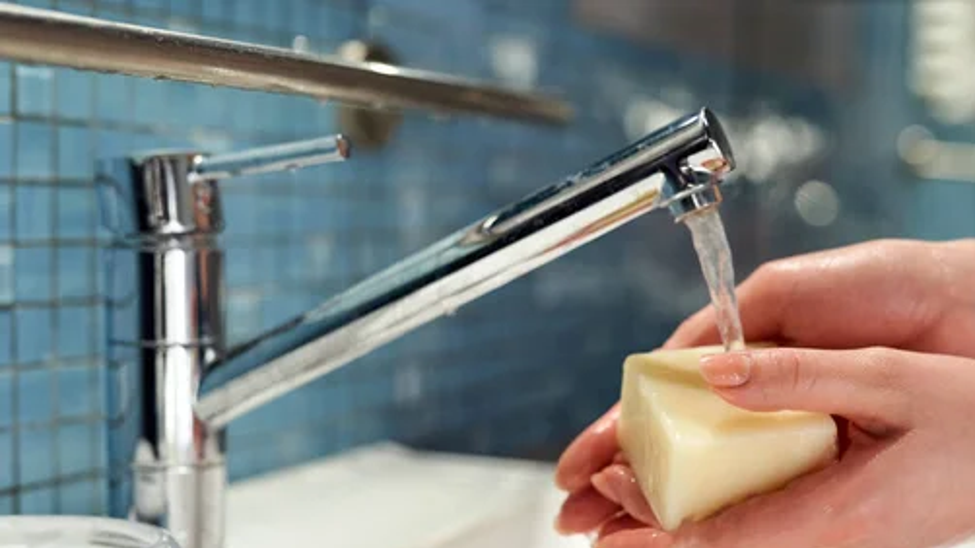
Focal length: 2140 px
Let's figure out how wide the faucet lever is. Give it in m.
0.008
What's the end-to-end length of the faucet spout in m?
0.191
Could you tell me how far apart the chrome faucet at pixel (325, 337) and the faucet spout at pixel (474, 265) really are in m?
0.061
